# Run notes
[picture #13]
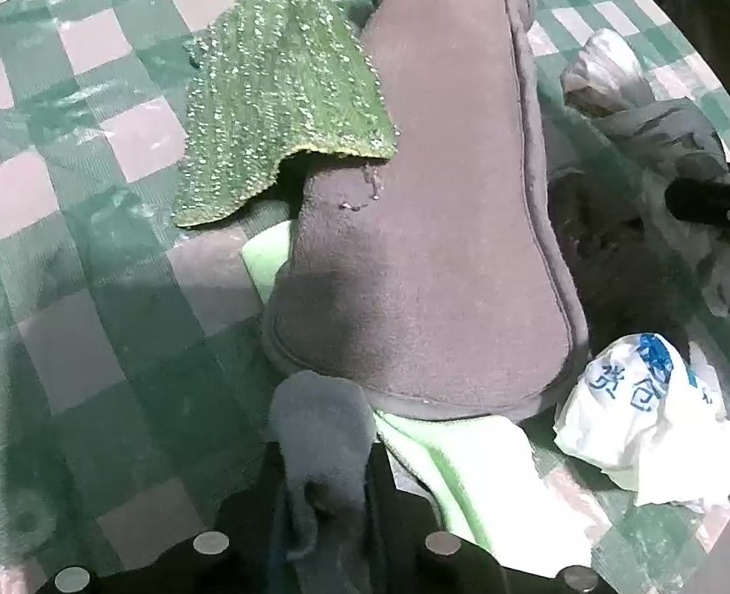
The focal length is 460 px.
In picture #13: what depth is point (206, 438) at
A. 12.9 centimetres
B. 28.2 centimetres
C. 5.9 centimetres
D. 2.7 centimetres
A. 12.9 centimetres

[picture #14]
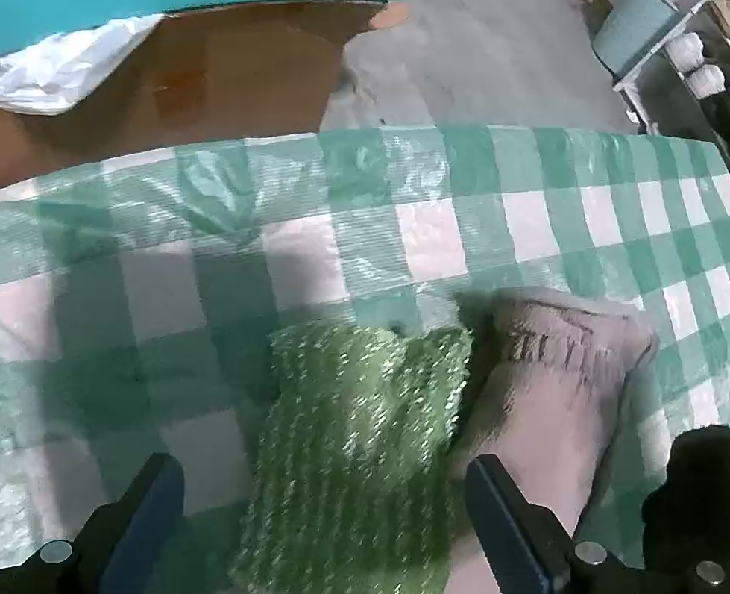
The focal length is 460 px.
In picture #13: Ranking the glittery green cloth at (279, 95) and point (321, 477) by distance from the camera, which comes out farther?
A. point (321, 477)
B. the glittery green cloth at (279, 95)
B. the glittery green cloth at (279, 95)

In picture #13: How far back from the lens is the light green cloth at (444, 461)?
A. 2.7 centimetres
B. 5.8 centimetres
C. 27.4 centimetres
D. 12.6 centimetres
D. 12.6 centimetres

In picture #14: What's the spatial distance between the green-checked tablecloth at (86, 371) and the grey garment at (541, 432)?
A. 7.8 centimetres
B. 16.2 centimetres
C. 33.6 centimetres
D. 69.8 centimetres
B. 16.2 centimetres

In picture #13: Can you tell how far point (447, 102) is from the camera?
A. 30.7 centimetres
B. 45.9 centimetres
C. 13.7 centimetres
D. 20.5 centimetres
C. 13.7 centimetres

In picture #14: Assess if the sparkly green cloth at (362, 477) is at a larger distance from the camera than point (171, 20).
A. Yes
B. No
B. No

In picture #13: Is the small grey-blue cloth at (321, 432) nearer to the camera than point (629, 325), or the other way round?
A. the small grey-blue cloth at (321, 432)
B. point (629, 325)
A. the small grey-blue cloth at (321, 432)

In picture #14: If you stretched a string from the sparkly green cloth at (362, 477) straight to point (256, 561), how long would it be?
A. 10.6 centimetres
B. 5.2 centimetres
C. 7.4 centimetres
B. 5.2 centimetres

